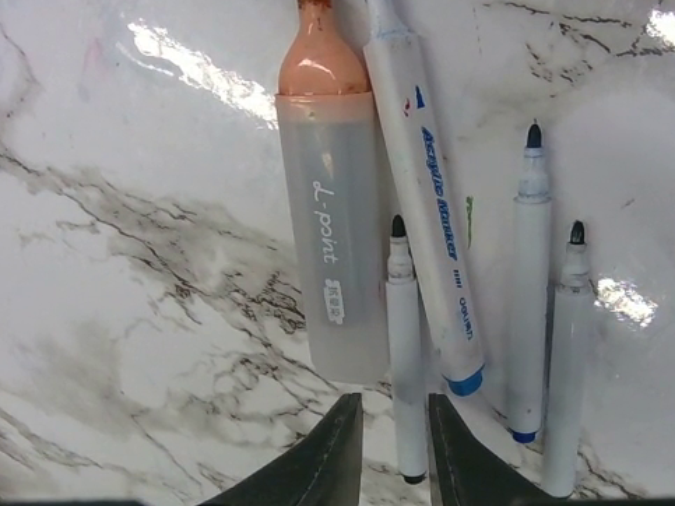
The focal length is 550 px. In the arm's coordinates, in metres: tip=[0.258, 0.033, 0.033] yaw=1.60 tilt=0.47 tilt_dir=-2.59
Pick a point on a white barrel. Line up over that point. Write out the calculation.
White barrel: at (403, 297)
Where the gripper would land: (408, 380)
Error right in the image ~ -0.001 m
Error up in the image ~ 0.027 m
Image right, in the arm's axes = (cos(yaw), sin(yaw)) = (cos(1.60), sin(1.60)) = (-0.029, 1.000)
Image up, in the arm's axes = (-sin(yaw), cos(yaw)) = (-1.000, -0.029)
Move = error right * image right + error up * image up = -0.001 * (-0.029, 1.000) + 0.027 * (-1.000, -0.029) = (-0.027, -0.002) m
Goal = tip + move = (0.258, 0.033) + (-0.027, -0.002) = (0.231, 0.031) m
Distance to move = sqrt((-0.027)**2 + (-0.002)**2) = 0.027 m
Already lined up (within 0.02 m)? 0.027 >= 0.02, so no
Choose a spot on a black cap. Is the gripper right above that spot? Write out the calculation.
Black cap: at (400, 232)
Where the gripper would land: (408, 380)
Error right in the image ~ -0.002 m
Error up in the image ~ 0.044 m
Image right, in the arm's axes = (cos(yaw), sin(yaw)) = (cos(1.60), sin(1.60)) = (-0.029, 1.000)
Image up, in the arm's axes = (-sin(yaw), cos(yaw)) = (-1.000, -0.029)
Move = error right * image right + error up * image up = -0.002 * (-0.029, 1.000) + 0.044 * (-1.000, -0.029) = (-0.044, -0.003) m
Goal = tip + move = (0.258, 0.033) + (-0.044, -0.003) = (0.214, 0.030) m
Distance to move = sqrt((-0.044)**2 + (-0.003)**2) = 0.044 m
Lined up (within 0.02 m)? 0.044 >= 0.02, so no
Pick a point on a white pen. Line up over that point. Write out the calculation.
White pen: at (527, 320)
Where the gripper would land: (408, 380)
Error right in the image ~ 0.033 m
Error up in the image ~ 0.020 m
Image right, in the arm's axes = (cos(yaw), sin(yaw)) = (cos(1.60), sin(1.60)) = (-0.029, 1.000)
Image up, in the arm's axes = (-sin(yaw), cos(yaw)) = (-1.000, -0.029)
Move = error right * image right + error up * image up = 0.033 * (-0.029, 1.000) + 0.020 * (-1.000, -0.029) = (-0.021, 0.032) m
Goal = tip + move = (0.258, 0.033) + (-0.021, 0.032) = (0.237, 0.065) m
Distance to move = sqrt((-0.021)**2 + 0.032**2) = 0.038 m
Already lined up (within 0.02 m)? 0.038 >= 0.02, so no
